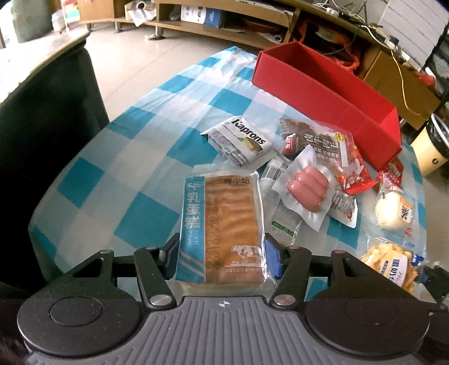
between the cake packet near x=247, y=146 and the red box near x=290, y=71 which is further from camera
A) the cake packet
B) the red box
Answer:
B) the red box
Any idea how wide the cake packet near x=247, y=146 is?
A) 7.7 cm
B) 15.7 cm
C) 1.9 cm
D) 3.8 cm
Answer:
A) 7.7 cm
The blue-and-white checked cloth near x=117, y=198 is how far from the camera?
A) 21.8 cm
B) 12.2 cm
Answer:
A) 21.8 cm
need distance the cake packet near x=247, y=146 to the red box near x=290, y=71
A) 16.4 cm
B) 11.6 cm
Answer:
A) 16.4 cm
